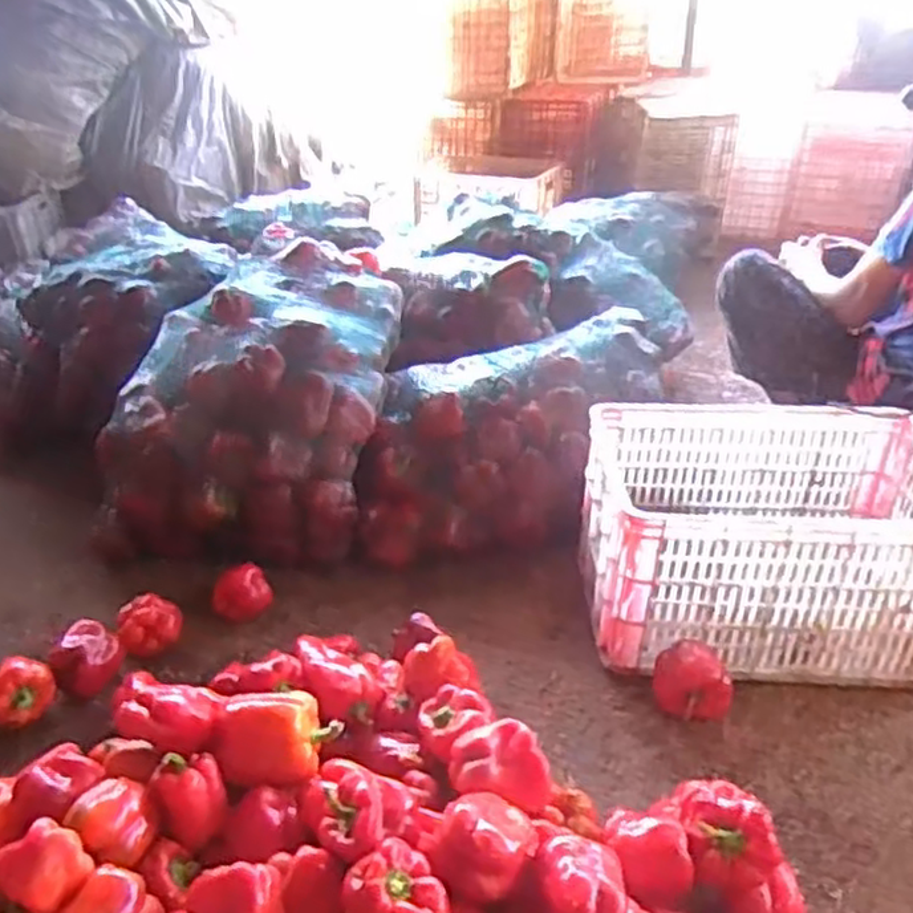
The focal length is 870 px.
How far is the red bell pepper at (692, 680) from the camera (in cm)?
121.7
